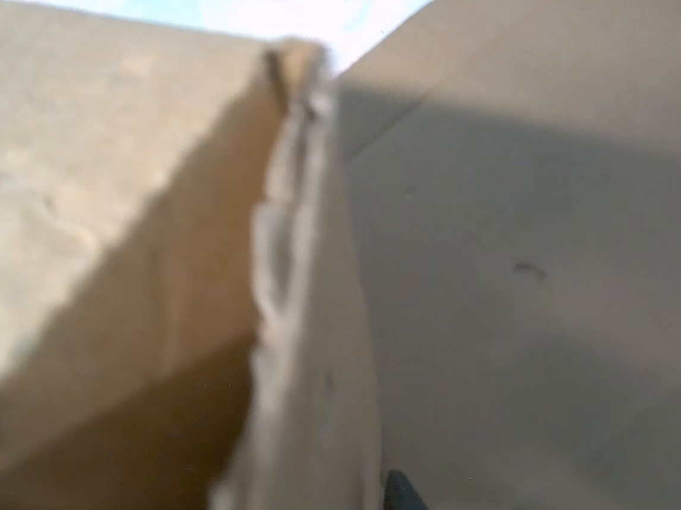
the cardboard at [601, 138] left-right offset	right by 14.5cm
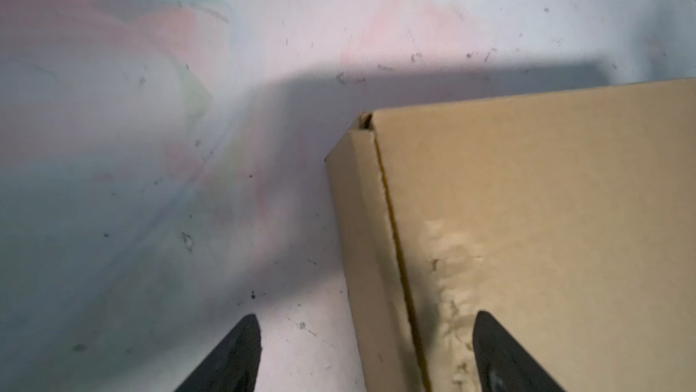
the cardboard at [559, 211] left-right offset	right by 9.3cm
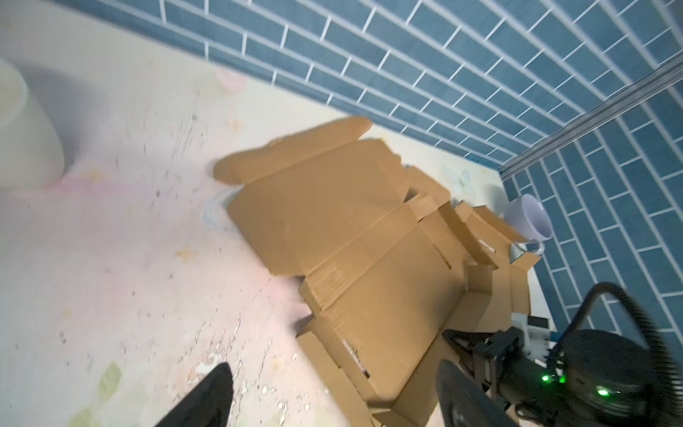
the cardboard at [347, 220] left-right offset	right by 3.2cm
